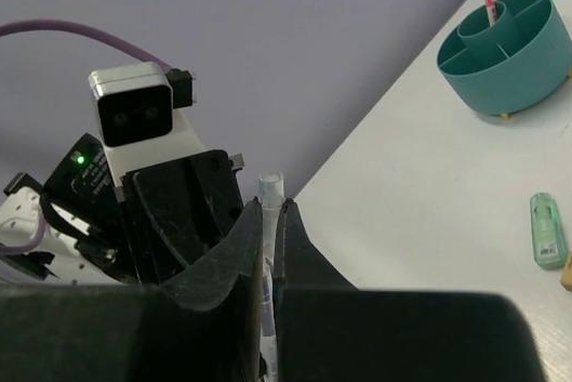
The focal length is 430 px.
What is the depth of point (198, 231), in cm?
23.4
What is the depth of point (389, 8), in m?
0.859
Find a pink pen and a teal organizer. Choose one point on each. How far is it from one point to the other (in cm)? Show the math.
Pink pen: at (490, 3), depth ≈ 53.6 cm
Teal organizer: at (504, 66), depth ≈ 49.2 cm
Offset across the image ≈ 9.0 cm
Depth offset = 53.6 - 49.2 = 4.4 cm
Straight-line distance = sqrt(offset across the image^2 + depth offset^2) = sqrt(9.0^2 + 4.4^2) = 10.0 cm
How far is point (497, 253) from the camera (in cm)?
44.5
